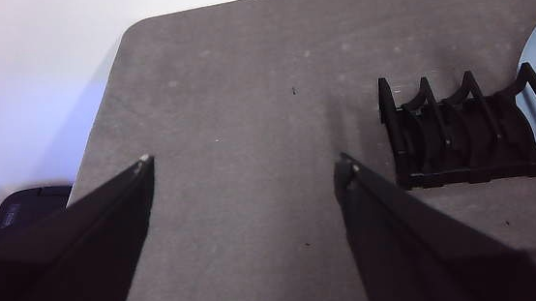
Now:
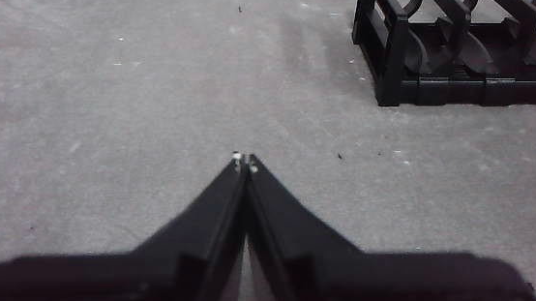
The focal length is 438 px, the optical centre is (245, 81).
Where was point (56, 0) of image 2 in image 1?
[163, 100]
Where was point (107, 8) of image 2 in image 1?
[200, 104]
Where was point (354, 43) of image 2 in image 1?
[381, 122]
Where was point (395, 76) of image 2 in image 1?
[405, 176]
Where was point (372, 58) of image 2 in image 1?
[392, 147]
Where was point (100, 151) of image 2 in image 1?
[229, 250]
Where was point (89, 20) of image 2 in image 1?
[191, 122]
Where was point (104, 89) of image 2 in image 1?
[218, 194]
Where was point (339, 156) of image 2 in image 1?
hidden
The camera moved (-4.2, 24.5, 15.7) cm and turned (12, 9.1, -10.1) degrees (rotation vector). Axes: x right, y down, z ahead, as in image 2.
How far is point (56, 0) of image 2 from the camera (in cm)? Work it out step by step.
In image 1: (163, 100)
Lens distortion: small
Corrected for the turn = (163, 100) rotated by (-12, -9.1, 10.1) degrees = (74, 174)
Disparity in y = 174 - 0 = 174 px
Pixels from centre = 174 - 81 = 93 px
Depth = (focal length · move down - pixels from centre · move ahead) / disparity = (438 · 24.5 - 93 · 15.7) / 174 = (10731 - 1460.1) / 174 = 9270.9 / 174 = 53.3 cm
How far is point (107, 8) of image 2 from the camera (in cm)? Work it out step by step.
In image 1: (200, 104)
Lens distortion: small
Corrected for the turn = (200, 104) rotated by (-12, -9.1, 10.1) degrees = (113, 185)
Disparity in y = 185 - 8 = 177 px
Pixels from centre = 185 - 81 = 104 px
Depth = (focal length · move down - pixels from centre · move ahead) / disparity = (438 · 24.5 - 104 · 15.7) / 177 = (10731 - 1632.8) / 177 = 9098.2 / 177 = 51.4 cm
